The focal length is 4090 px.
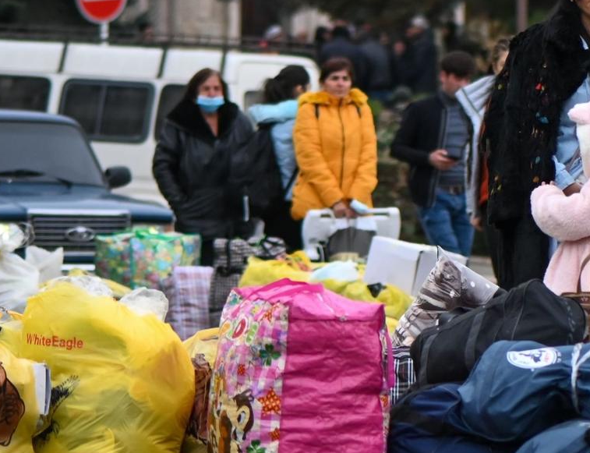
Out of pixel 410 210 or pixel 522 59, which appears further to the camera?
pixel 410 210

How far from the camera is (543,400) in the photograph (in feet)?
40.1

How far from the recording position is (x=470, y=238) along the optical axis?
28.8m

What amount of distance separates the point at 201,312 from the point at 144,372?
9.00 m

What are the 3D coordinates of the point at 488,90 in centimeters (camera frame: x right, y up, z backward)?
(115, 81, -2430)

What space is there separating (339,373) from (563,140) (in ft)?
5.64

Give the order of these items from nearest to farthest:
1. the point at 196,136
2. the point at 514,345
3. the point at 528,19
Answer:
1. the point at 514,345
2. the point at 196,136
3. the point at 528,19

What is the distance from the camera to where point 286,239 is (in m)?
28.3

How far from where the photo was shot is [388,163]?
38.8m

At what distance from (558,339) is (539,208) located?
765 mm

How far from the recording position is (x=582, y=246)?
13484 millimetres

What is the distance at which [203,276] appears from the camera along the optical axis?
2243cm

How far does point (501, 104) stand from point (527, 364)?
2200mm

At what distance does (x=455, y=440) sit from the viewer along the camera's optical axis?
41.2 feet

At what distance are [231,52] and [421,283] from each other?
18538 mm

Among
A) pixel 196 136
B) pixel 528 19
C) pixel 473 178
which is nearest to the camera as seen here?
pixel 473 178

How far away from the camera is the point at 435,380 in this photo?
13.2m

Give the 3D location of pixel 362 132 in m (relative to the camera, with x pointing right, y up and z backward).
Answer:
(0.44, 0.62, -26.89)

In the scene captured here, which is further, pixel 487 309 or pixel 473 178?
pixel 473 178

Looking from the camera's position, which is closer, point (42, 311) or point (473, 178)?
point (42, 311)

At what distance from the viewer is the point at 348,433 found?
12.5m

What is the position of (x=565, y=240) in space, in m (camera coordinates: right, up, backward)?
(0.90, -0.05, -13.52)

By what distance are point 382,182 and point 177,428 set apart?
2553 cm
